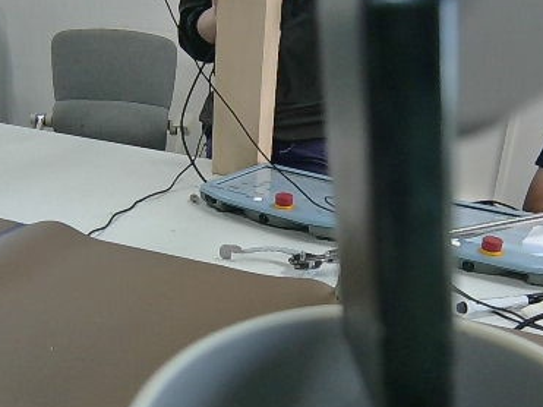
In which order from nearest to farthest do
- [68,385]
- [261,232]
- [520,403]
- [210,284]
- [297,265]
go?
[520,403] < [68,385] < [210,284] < [297,265] < [261,232]

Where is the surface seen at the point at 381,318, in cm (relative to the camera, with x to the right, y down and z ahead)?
(1.9, 2.0, 11.5)

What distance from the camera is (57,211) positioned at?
107.6 cm

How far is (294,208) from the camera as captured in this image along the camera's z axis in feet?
3.497

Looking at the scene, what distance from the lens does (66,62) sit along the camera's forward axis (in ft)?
7.870

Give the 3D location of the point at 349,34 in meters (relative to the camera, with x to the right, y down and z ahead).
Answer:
(0.010, -0.022, 0.091)

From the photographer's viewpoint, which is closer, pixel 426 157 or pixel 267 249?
pixel 426 157

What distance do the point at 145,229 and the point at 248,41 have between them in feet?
1.351

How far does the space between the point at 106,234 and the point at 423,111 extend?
3.107 ft

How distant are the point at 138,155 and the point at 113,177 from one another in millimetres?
155

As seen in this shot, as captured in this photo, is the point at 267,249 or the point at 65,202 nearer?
the point at 267,249

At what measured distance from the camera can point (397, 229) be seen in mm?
110

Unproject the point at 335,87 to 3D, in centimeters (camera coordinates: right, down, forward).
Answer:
(1.0, -1.7, 10.1)

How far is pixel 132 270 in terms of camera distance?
2.152 feet

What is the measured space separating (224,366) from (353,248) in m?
0.035

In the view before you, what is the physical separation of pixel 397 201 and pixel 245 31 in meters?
1.159

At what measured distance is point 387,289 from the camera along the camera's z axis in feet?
0.373

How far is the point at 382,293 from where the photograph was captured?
0.114m

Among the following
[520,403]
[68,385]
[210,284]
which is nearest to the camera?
[520,403]

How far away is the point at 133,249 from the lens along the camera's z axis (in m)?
0.701

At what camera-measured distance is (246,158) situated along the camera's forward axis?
128.6cm

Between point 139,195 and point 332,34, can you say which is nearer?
point 332,34

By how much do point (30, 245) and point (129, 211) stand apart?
403mm
